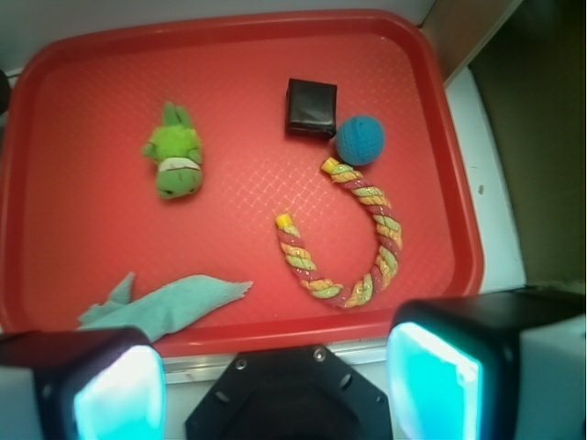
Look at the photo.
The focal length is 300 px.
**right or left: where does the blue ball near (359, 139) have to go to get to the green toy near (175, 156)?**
left

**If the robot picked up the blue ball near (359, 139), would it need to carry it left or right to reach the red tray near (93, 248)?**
left

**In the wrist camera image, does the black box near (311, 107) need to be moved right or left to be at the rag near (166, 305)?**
left

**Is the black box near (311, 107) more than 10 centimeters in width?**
No

